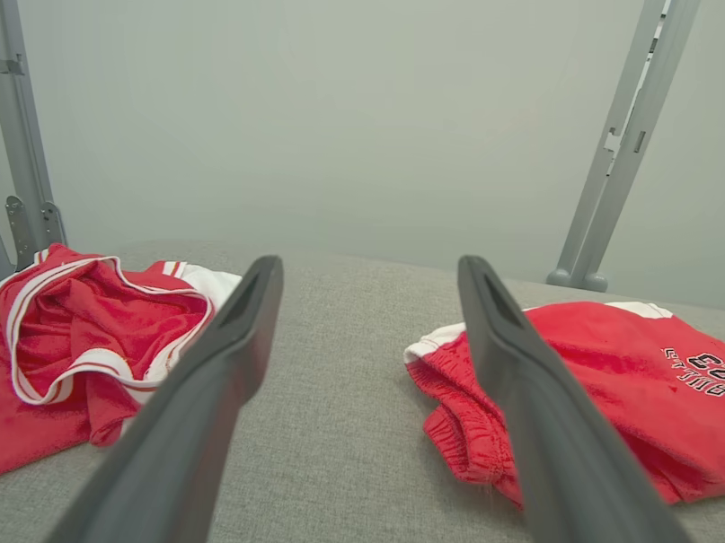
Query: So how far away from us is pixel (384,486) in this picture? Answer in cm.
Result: approximately 25.0 cm
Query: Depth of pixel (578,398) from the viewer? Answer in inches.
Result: approximately 2.8 in
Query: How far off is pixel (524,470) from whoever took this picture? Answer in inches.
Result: approximately 2.9 in
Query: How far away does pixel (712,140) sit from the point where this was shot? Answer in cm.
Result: approximately 67.6 cm
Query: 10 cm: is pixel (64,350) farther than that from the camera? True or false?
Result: true
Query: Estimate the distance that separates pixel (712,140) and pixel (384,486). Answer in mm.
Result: approximately 764 mm
